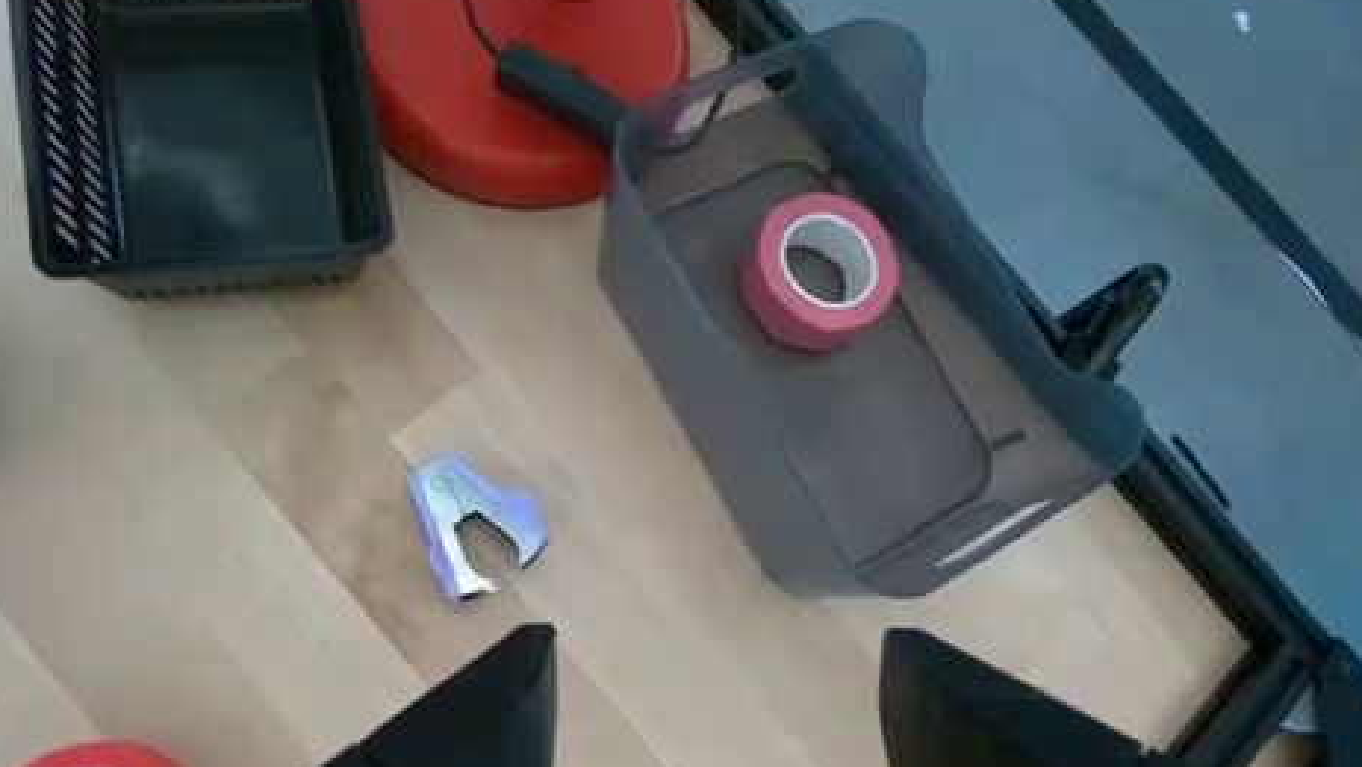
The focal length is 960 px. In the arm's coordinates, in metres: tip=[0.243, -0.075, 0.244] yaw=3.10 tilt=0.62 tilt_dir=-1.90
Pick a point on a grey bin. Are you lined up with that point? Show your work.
Grey bin: at (882, 423)
Spot straight below the gripper: (526, 714)
Gap right in the picture ~ 0.152 m
Gap up in the picture ~ 0.126 m
Picture right, in the arm's axes = (cos(yaw), sin(yaw)) = (cos(3.10), sin(3.10)) = (-0.999, 0.042)
Picture up, in the arm's axes = (-sin(yaw), cos(yaw)) = (-0.042, -0.999)
Move = gap right * picture right + gap up * picture up = 0.152 * (-0.999, 0.042) + 0.126 * (-0.042, -0.999) = (-0.157, -0.119) m
Target = tip + move = (0.243, -0.075) + (-0.157, -0.119) = (0.086, -0.194) m
Distance to move = sqrt((-0.157)**2 + (-0.119)**2) = 0.197 m
Lined up (within 0.02 m)? 0.197 >= 0.02, so no
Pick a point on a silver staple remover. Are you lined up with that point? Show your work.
Silver staple remover: at (452, 497)
Spot straight below the gripper: (526, 714)
Gap right in the picture ~ -0.031 m
Gap up in the picture ~ 0.079 m
Picture right, in the arm's axes = (cos(yaw), sin(yaw)) = (cos(3.10), sin(3.10)) = (-0.999, 0.042)
Picture up, in the arm's axes = (-sin(yaw), cos(yaw)) = (-0.042, -0.999)
Move = gap right * picture right + gap up * picture up = -0.031 * (-0.999, 0.042) + 0.079 * (-0.042, -0.999) = (0.028, -0.080) m
Target = tip + move = (0.243, -0.075) + (0.028, -0.080) = (0.271, -0.155) m
Distance to move = sqrt(0.028**2 + (-0.080)**2) = 0.085 m
Lined up (within 0.02 m)? 0.085 >= 0.02, so no
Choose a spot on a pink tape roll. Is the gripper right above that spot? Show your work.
Pink tape roll: at (815, 269)
Spot straight below the gripper: (526, 714)
Gap right in the picture ~ 0.117 m
Gap up in the picture ~ 0.190 m
Picture right, in the arm's axes = (cos(yaw), sin(yaw)) = (cos(3.10), sin(3.10)) = (-0.999, 0.042)
Picture up, in the arm's axes = (-sin(yaw), cos(yaw)) = (-0.042, -0.999)
Move = gap right * picture right + gap up * picture up = 0.117 * (-0.999, 0.042) + 0.190 * (-0.042, -0.999) = (-0.125, -0.185) m
Target = tip + move = (0.243, -0.075) + (-0.125, -0.185) = (0.118, -0.260) m
Distance to move = sqrt((-0.125)**2 + (-0.185)**2) = 0.223 m
Lined up (within 0.02 m)? 0.223 >= 0.02, so no
